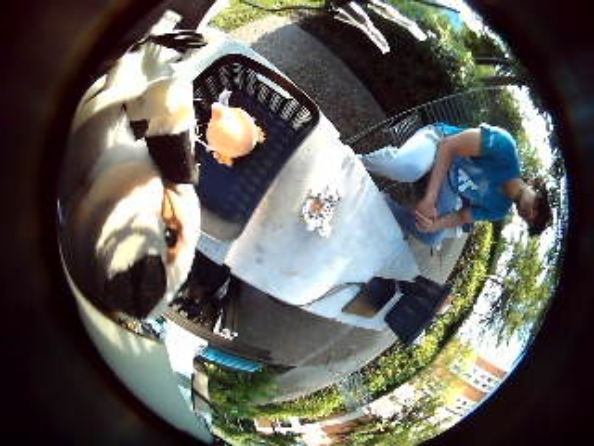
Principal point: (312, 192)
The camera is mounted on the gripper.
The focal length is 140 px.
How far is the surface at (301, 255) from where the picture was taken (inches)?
Around 18.6 in.

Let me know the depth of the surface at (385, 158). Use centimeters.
Estimated at 51.7 cm.

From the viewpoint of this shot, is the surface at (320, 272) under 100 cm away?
yes

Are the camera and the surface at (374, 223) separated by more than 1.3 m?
no

